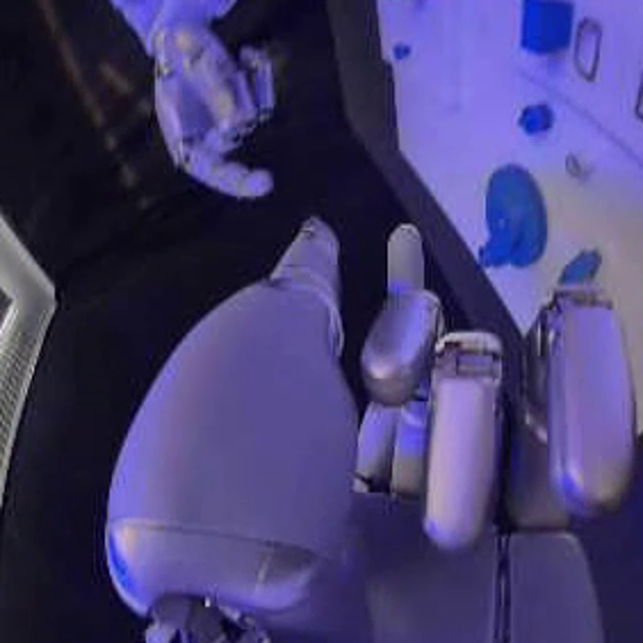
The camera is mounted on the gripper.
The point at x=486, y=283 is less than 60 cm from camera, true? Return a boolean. True
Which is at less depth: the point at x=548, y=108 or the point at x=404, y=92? point at x=548, y=108
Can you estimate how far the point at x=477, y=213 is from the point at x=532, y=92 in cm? 13.6
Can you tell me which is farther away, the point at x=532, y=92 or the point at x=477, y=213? point at x=477, y=213
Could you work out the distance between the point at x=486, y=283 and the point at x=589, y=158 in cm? 19.1
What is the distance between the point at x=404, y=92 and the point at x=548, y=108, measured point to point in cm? 24.4
